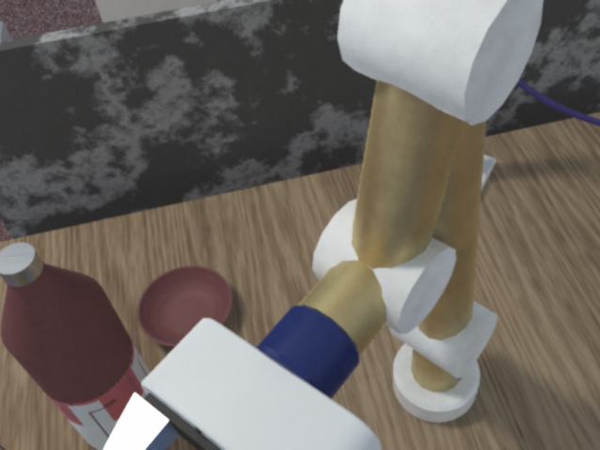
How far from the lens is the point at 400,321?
44.4 centimetres

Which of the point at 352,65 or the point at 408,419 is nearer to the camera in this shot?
the point at 352,65

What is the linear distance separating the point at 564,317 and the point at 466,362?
0.23 metres

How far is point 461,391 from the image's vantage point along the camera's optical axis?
0.69 metres

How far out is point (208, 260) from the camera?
2.872ft

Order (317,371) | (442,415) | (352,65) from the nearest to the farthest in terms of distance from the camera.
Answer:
1. (352,65)
2. (317,371)
3. (442,415)

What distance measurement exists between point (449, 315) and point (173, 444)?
349mm

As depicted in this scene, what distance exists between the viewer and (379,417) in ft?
2.34

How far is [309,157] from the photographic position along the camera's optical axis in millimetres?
1046

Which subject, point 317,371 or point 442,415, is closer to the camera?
point 317,371

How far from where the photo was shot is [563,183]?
907 millimetres

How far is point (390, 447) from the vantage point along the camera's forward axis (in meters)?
0.69

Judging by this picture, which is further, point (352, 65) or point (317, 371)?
point (317, 371)

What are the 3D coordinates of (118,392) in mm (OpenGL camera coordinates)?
(-166, -153, -604)

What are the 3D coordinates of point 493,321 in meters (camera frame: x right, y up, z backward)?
(0.185, -0.092, -0.618)

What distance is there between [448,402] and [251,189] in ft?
1.40

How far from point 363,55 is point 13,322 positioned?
1.168ft

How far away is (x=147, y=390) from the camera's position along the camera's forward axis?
423 millimetres

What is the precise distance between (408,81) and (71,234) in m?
0.71

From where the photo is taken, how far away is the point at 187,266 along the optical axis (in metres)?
0.84

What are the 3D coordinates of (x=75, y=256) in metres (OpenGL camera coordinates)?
(-0.305, -0.043, -0.900)

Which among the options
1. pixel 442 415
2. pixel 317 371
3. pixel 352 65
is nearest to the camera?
pixel 352 65

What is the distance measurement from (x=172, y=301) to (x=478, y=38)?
0.62 meters
